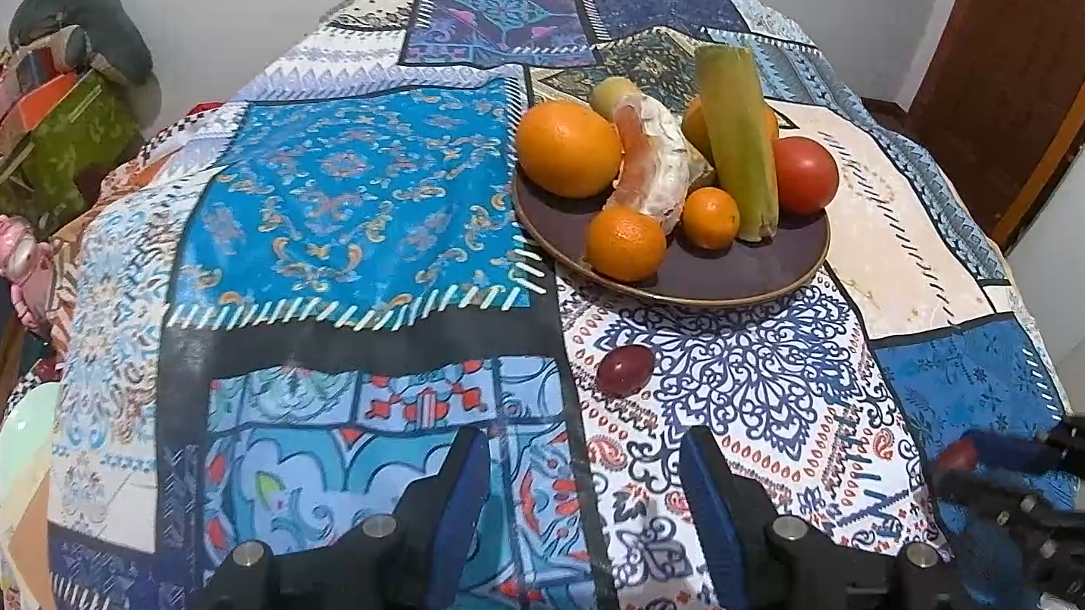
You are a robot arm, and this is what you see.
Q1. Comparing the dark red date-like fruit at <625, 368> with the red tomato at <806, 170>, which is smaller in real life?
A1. the dark red date-like fruit

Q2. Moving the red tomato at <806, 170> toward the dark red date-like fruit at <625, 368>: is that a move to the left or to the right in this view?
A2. left

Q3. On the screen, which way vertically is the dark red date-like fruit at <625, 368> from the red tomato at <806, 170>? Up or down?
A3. down

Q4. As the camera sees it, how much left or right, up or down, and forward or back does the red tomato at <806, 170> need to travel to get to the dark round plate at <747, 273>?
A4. 4.2 centimetres left; 6.2 centimetres down; 0.1 centimetres forward

